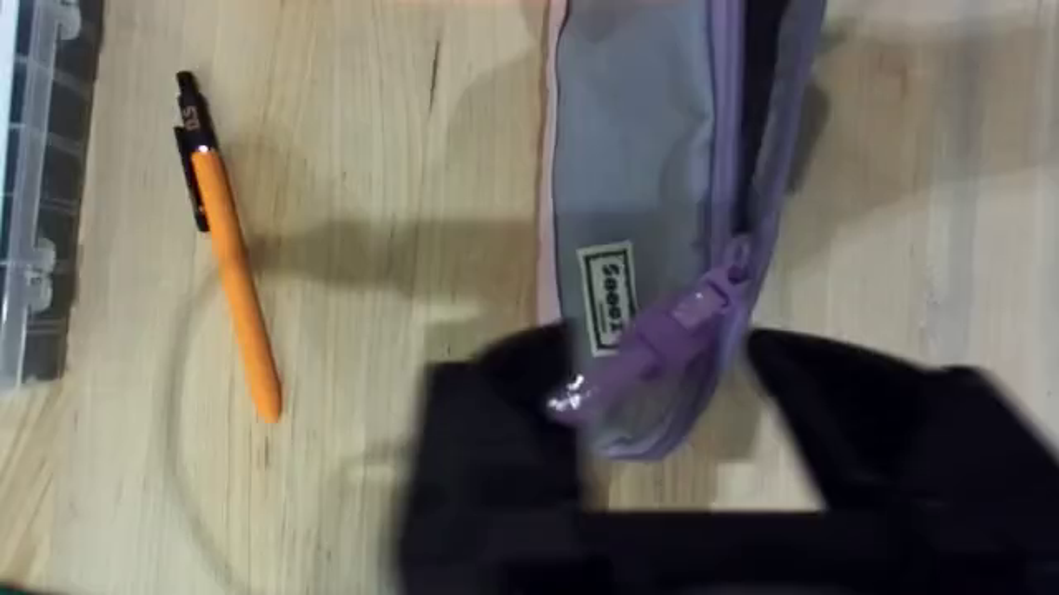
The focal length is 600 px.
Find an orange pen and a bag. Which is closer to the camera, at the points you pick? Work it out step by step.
Orange pen: at (196, 138), depth ~ 24.3 cm
Bag: at (679, 73), depth ~ 18.1 cm
Depths: 18.1 < 24.3
Closer to the camera: bag
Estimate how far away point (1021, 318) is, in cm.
27.8
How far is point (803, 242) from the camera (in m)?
0.27
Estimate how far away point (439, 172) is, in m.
0.26
